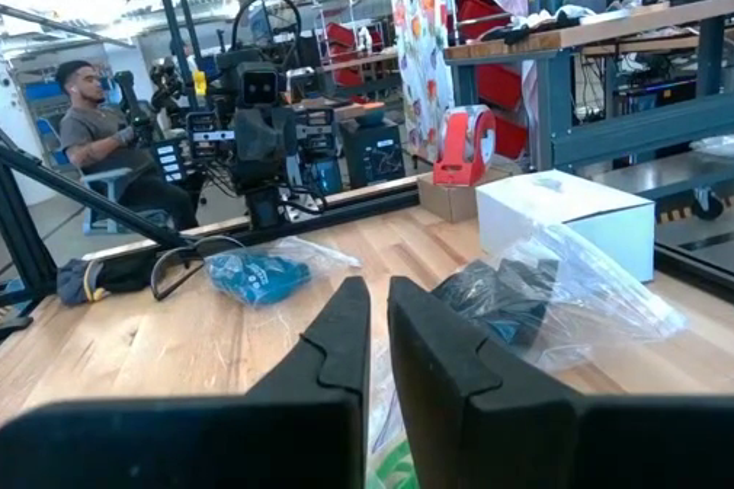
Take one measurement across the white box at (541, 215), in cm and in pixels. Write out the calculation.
True size ≈ 17.6 cm
Edges: (477, 204), (653, 235)
Size in the image = √((653 − 477)² + (235 − 204)²) = 179 px
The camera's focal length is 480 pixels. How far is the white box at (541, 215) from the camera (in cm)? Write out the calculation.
Distance = focal length × true size / size in the image = 480 × 17.6 / 179 = 47.2 cm
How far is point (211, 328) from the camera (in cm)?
52.3
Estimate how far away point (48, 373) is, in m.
0.496
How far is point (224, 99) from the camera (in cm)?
62.0
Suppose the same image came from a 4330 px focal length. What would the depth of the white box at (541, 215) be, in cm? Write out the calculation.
Distance = focal length × true size / size in the image = 4330 × 17.6 / 179 = 425.7 cm
